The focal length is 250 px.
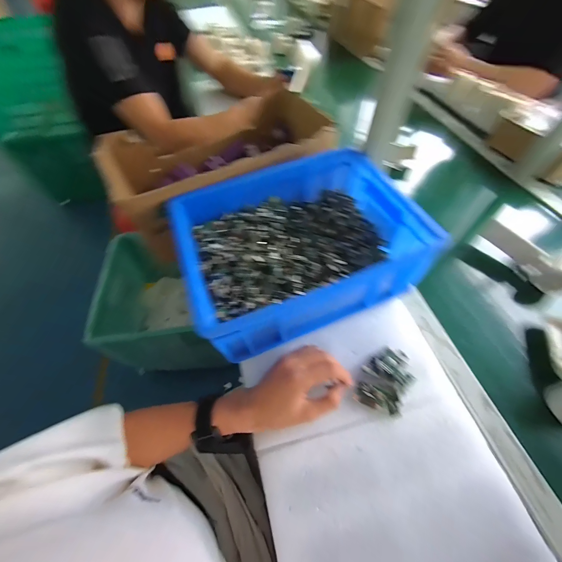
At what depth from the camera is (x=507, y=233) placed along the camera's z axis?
1.678 ft

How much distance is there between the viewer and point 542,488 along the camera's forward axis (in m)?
0.307

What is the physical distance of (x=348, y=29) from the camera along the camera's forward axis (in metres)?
1.170

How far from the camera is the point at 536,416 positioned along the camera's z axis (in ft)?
1.192

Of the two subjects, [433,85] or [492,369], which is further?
[433,85]

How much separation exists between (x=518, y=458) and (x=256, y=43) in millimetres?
1550

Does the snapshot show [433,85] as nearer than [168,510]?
No

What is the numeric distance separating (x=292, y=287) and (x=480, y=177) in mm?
761

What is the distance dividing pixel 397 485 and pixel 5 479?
35.9 cm

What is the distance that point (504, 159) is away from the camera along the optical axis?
679 millimetres

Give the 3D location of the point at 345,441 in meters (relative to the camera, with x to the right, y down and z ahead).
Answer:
(0.081, 0.201, 0.317)

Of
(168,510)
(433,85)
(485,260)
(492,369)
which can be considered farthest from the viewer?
(433,85)

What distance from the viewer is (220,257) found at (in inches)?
15.59

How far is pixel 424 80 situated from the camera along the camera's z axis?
845 millimetres

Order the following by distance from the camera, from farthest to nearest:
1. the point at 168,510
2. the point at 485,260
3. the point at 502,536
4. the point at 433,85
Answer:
the point at 433,85
the point at 485,260
the point at 502,536
the point at 168,510

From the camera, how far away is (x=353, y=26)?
3.787 feet

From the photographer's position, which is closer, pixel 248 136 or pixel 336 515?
pixel 336 515

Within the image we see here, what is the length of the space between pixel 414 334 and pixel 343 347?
111 millimetres

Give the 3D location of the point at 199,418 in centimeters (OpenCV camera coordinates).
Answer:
(-10.3, 17.3, 31.9)

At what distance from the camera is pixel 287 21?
136.5 centimetres

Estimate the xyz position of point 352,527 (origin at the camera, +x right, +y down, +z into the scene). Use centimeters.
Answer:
(7.8, 27.0, 27.8)

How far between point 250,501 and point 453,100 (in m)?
1.155

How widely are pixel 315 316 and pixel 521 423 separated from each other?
1.106ft
